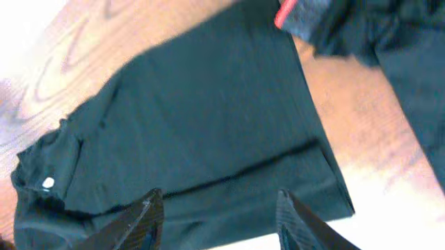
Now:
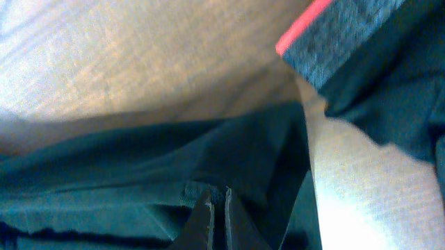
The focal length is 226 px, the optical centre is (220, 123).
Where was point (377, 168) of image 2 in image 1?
[353, 82]
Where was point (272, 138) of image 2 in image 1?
[283, 81]
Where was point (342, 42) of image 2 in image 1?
[313, 10]
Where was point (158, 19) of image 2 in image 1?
[193, 25]
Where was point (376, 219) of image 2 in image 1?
[361, 115]
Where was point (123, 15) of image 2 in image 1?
[167, 28]
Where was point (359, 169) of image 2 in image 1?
[343, 86]
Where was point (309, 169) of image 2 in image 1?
[311, 96]
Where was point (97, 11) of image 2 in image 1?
[148, 29]
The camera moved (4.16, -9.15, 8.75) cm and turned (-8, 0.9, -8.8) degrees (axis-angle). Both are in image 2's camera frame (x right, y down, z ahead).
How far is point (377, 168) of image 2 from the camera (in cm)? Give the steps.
Same point in image 1: (353, 82)
Lens distortion: small
Corrected for the turn = (353, 82) rotated by (8, -0.9, 8.8) degrees = (359, 70)
Parallax in y = 70 - 168 = -98 px
Pixels from centre = 70 - 123 = -53 px
Depth = (focal length × move down - pixels from centre × move ahead) / parallax = (226 × (-9.15) - (-53) × 8.75) / (-98) = (-2067.9 - (-463.75)) / (-98) = -1604.15 / (-98) = 16.4 cm
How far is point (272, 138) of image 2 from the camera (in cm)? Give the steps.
Same point in image 1: (283, 81)
Lens distortion: small
Corrected for the turn = (283, 81) rotated by (8, -0.9, 8.8) degrees = (290, 58)
Parallax in y = 58 - 138 = -80 px
Pixels from centre = 58 - 123 = -65 px
Depth = (focal length × move down - pixels from centre × move ahead) / parallax = (226 × (-9.15) - (-65) × 8.75) / (-80) = (-2067.9 - (-568.75)) / (-80) = -1499.15 / (-80) = 18.7 cm
